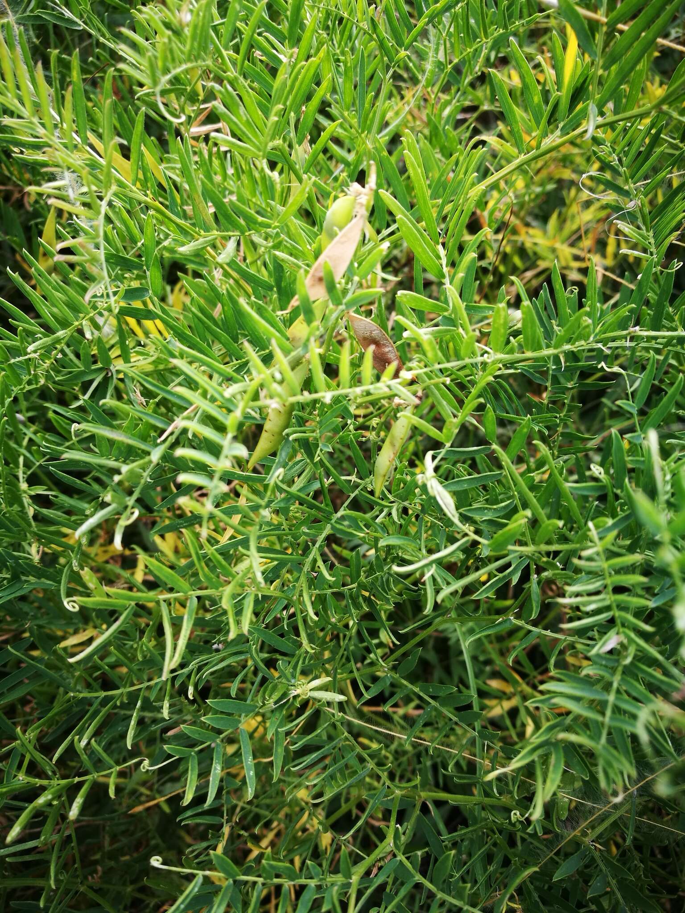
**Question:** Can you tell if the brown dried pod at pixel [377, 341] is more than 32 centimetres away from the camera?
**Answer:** no

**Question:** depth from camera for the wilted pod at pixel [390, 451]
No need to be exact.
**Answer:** Its depth is about 21 centimetres.

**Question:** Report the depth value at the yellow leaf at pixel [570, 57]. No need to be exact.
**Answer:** That's 20 centimetres.

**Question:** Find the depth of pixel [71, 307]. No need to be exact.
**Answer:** Around 24 centimetres.

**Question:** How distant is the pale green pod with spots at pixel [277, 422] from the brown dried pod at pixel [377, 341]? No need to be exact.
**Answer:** Roughly 3 centimetres.

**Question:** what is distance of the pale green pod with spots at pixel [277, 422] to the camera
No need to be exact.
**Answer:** The depth is 19 centimetres.

